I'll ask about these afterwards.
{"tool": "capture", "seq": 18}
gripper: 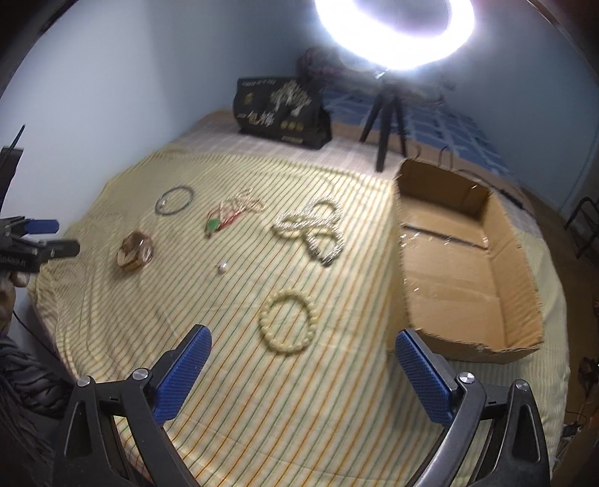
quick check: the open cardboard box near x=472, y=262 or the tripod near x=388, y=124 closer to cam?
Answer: the open cardboard box
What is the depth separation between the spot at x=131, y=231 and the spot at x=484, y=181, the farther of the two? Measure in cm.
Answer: 9.8 cm
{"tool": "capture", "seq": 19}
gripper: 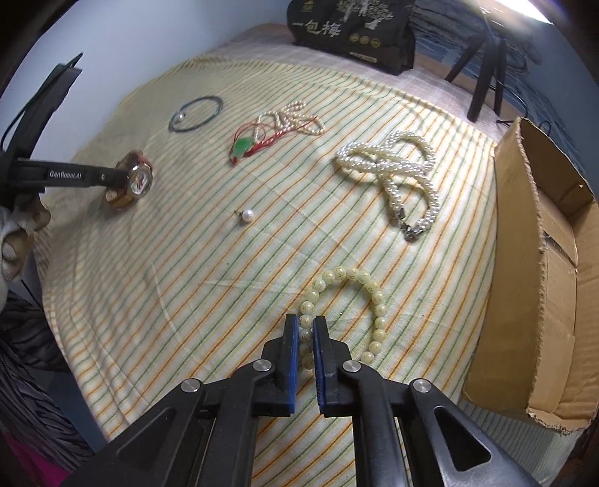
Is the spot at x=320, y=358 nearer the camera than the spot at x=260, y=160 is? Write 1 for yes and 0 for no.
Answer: 1
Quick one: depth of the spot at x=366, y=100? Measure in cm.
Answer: 20.5 cm
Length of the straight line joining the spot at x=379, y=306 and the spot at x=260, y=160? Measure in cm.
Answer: 14.7 cm
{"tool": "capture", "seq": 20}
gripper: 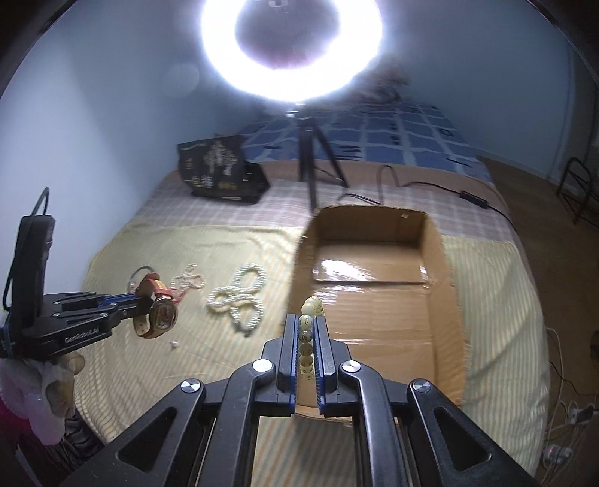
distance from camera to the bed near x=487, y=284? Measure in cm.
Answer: 25.6 cm
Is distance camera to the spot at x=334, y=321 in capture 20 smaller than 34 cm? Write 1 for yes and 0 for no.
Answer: 1
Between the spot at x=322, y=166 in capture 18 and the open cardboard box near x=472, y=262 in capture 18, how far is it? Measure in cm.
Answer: 28.1 cm
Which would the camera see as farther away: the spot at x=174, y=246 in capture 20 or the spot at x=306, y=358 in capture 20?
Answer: the spot at x=174, y=246 in capture 20
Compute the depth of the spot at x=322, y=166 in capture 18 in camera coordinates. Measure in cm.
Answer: 37.2 cm
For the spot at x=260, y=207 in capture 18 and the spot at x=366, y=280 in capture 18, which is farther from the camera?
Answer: the spot at x=260, y=207 in capture 18
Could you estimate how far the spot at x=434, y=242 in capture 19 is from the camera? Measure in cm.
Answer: 14.4 cm
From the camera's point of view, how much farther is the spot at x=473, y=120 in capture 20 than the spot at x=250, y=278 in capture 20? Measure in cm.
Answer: 69.2 cm
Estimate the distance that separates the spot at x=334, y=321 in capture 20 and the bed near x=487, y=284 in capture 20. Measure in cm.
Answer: 23.6 cm
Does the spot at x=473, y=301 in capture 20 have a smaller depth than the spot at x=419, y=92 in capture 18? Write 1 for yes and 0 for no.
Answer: 1
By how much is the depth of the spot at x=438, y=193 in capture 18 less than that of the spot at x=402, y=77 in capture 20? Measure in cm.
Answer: 40.3 cm
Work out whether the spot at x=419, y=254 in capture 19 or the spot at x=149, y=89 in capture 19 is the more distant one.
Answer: the spot at x=149, y=89 in capture 19
